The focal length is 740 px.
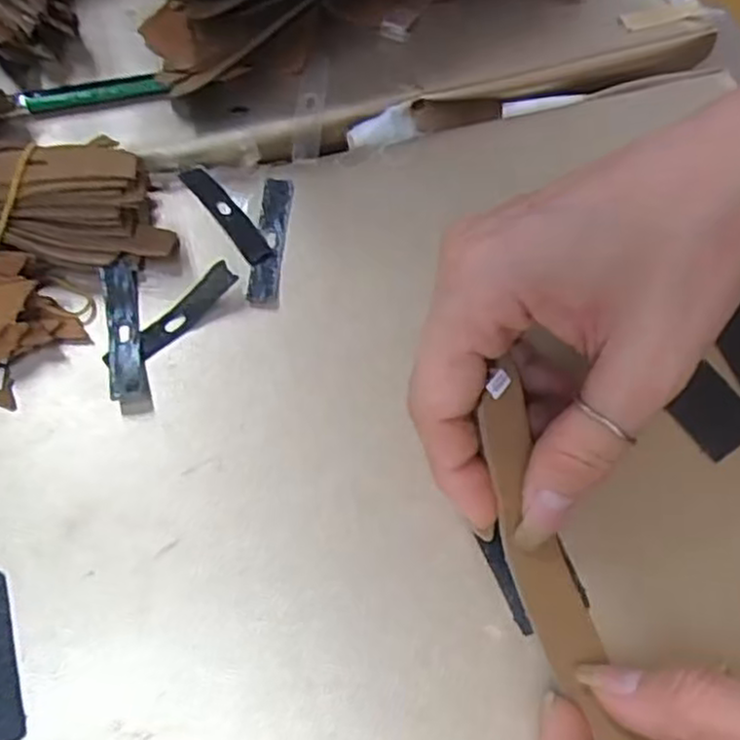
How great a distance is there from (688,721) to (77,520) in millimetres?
175

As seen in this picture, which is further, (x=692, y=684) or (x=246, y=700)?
(x=246, y=700)

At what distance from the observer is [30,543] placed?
22.2 centimetres

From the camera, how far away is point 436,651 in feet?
0.707

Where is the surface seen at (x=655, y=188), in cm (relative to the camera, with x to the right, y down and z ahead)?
(7.2, -4.6, 18.7)

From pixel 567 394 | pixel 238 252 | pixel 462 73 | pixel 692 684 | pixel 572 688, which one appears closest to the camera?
pixel 692 684

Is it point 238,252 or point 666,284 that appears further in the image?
point 238,252

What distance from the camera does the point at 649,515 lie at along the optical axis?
0.234 metres

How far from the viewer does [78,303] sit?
25.8 cm

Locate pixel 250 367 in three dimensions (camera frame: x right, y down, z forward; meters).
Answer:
(-0.040, -0.001, 0.250)

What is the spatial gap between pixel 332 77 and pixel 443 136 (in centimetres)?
5.3

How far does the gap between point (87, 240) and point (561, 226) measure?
0.161 m

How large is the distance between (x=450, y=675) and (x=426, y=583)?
0.026m

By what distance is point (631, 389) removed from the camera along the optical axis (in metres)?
0.191

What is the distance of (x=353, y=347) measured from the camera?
0.836 ft

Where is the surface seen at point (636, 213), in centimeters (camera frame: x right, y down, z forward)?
(6.6, -3.9, 18.4)

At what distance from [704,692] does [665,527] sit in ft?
0.216

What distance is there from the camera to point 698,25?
0.323m

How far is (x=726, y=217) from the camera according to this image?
0.593 ft

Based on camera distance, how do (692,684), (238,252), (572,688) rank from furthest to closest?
1. (238,252)
2. (572,688)
3. (692,684)

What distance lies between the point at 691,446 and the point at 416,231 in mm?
121

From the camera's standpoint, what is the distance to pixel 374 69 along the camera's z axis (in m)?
0.308

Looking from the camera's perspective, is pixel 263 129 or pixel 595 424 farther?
pixel 263 129
